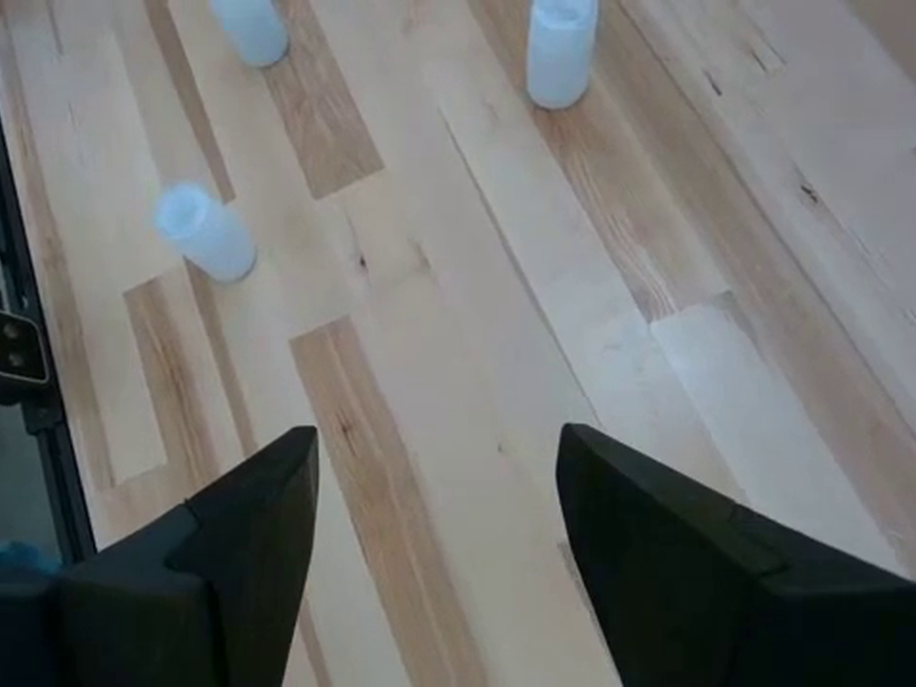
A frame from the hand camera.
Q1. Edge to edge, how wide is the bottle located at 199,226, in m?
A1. My estimate is 0.033m.

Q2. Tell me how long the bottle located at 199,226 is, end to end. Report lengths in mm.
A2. That's around 64mm.

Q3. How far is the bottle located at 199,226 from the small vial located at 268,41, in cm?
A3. Best guess: 15.1cm.

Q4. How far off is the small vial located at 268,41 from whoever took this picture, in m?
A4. Looks like 0.384m.

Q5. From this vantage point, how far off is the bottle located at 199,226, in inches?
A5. Estimated at 12.3in.

